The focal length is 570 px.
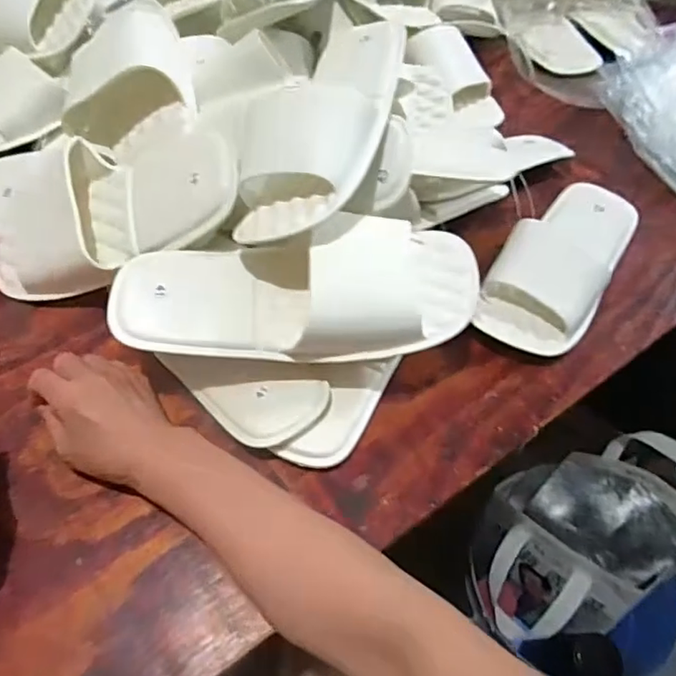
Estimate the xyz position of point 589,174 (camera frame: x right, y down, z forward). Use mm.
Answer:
(280, -182, 642)

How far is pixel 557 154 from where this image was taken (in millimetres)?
610

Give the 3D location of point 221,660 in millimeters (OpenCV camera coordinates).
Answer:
(-74, 206, 365)

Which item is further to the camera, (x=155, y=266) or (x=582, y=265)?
(x=582, y=265)

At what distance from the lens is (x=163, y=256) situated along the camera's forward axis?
44.5 centimetres

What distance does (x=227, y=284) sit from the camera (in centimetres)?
44.1

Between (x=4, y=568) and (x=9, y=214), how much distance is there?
0.332 metres

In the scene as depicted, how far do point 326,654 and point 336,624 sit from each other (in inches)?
0.80

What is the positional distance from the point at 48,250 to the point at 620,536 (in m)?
0.858

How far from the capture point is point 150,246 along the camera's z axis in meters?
0.462

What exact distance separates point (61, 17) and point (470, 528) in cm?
81.3

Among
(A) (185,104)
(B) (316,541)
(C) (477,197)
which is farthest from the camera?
(C) (477,197)

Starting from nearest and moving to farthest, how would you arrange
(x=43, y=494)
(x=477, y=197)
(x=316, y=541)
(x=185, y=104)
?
(x=316, y=541) < (x=43, y=494) < (x=185, y=104) < (x=477, y=197)

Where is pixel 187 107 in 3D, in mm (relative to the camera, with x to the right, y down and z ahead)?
(-128, -197, 490)

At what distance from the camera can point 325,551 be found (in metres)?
0.353

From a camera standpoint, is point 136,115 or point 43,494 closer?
point 43,494

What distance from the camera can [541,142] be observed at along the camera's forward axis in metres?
0.607

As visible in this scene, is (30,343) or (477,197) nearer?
(30,343)

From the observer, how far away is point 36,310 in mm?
517

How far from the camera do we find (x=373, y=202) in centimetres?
44.7

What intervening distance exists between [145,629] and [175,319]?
0.209 m

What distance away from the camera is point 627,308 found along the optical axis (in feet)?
1.751

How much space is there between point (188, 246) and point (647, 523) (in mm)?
733
